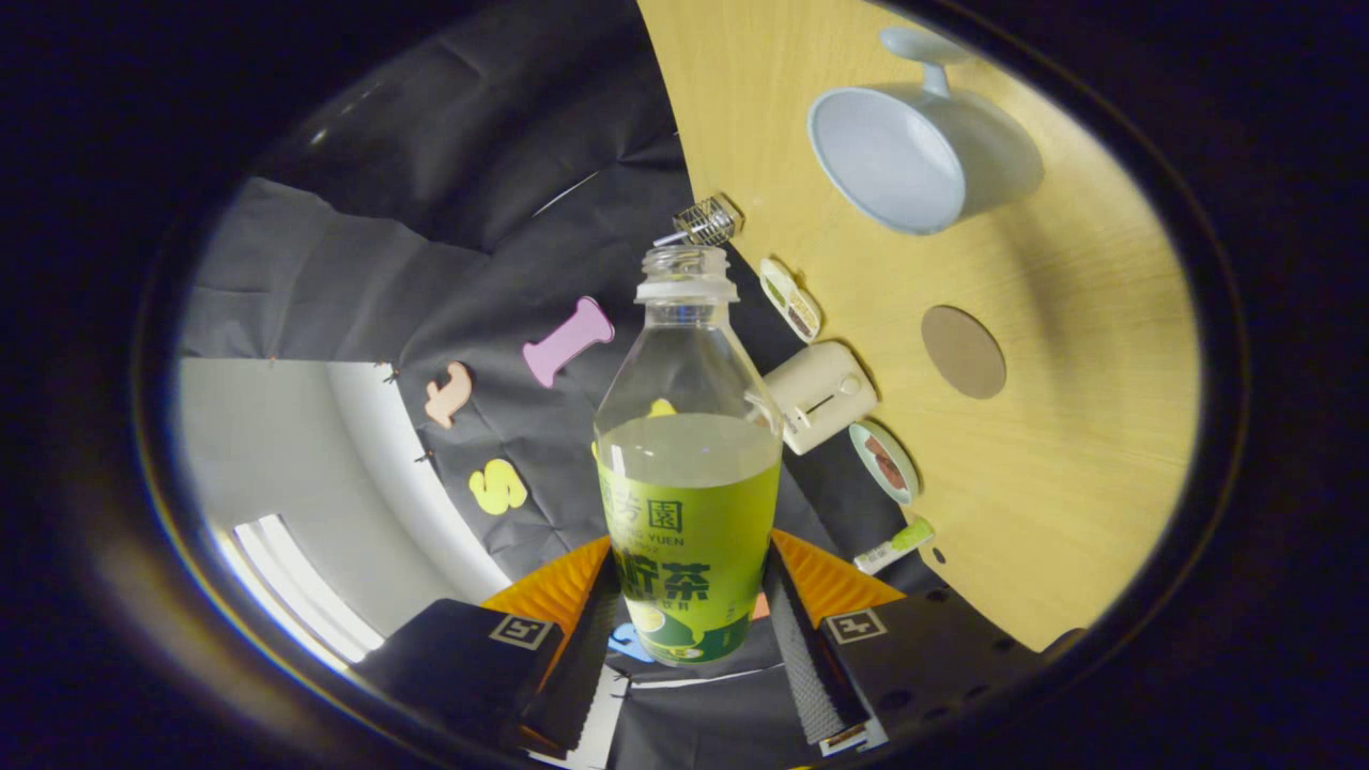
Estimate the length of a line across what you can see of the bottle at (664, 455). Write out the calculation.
True size ≈ 4.9 cm
Edge pixels: (597, 455), (780, 455)
Size in pixels = 780 - 597 = 183 px
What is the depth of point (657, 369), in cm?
8.9
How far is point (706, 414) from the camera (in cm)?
8.6
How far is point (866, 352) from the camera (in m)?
0.417
